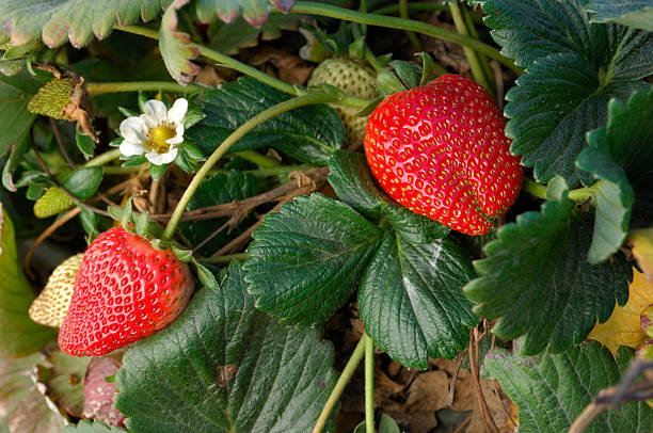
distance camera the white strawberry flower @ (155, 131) 27.0 centimeters
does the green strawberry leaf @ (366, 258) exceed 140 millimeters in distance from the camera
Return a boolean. true
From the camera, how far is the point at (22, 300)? 32.7 centimeters
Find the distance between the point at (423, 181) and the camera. 24.2 centimeters
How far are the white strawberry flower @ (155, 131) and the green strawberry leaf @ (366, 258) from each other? 7.3 centimeters
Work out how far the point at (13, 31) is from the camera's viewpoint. 24.4 centimeters
